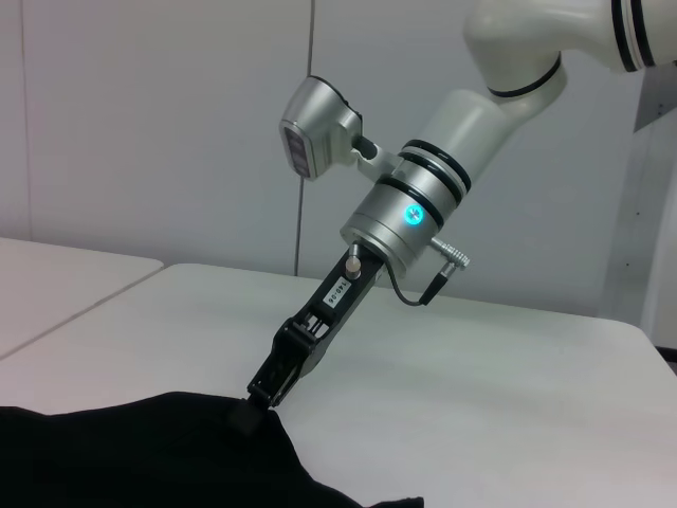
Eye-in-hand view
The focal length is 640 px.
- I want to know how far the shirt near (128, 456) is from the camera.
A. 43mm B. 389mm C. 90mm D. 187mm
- B. 389mm
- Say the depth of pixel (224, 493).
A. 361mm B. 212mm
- A. 361mm
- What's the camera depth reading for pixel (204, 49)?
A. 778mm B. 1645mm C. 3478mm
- A. 778mm
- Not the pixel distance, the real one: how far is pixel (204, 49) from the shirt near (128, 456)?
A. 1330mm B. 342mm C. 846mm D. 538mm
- D. 538mm
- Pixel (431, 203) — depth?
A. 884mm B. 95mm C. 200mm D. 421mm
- D. 421mm
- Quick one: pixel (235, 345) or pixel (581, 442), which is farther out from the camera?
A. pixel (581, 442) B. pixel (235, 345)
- B. pixel (235, 345)
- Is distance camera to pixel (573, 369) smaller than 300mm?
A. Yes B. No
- B. No
